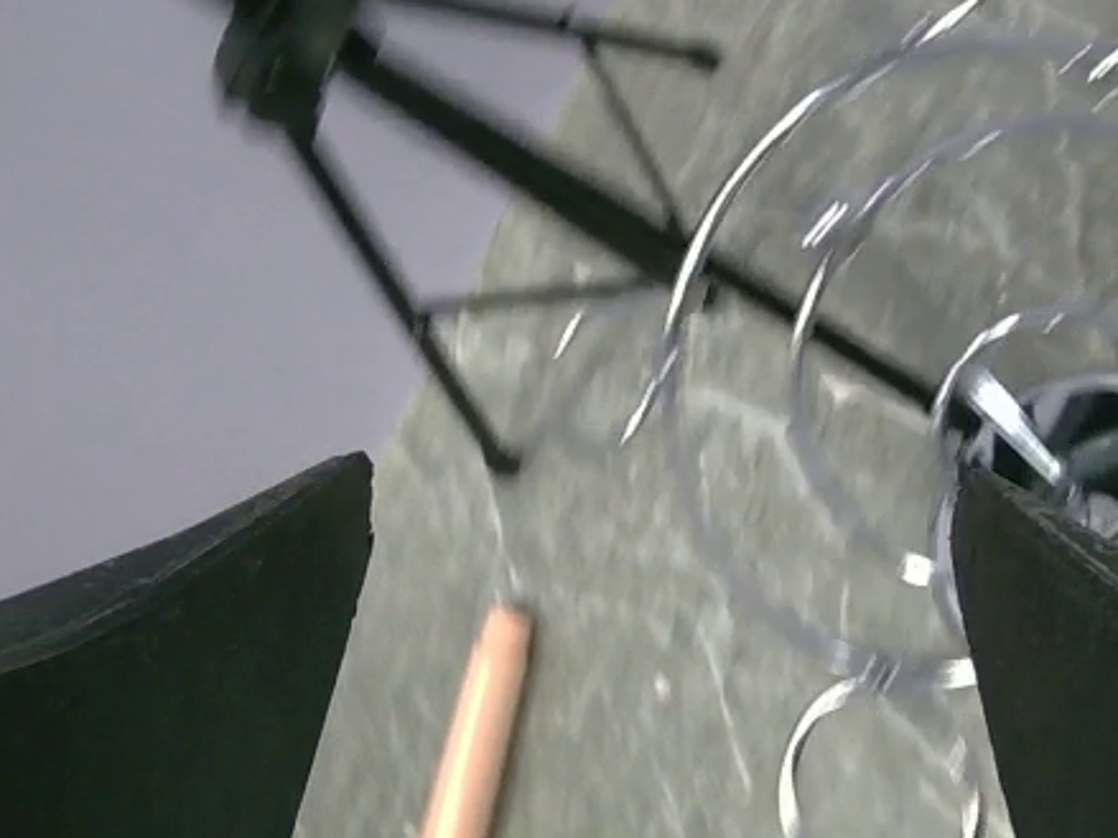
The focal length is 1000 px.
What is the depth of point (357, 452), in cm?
66.1
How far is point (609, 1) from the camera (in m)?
0.68
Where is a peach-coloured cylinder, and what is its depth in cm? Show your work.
Pixel: (462, 765)
Edge pixels: (435, 787), (493, 804)
Span in pixels = √((493 - 435)² + (804 - 787)²) = 60 px
Real span ≈ 3.2 cm
Distance = focal length · real span / span in pixels = 1000 · 3.2 / 60 = 53.3 cm
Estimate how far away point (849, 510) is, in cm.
48.6
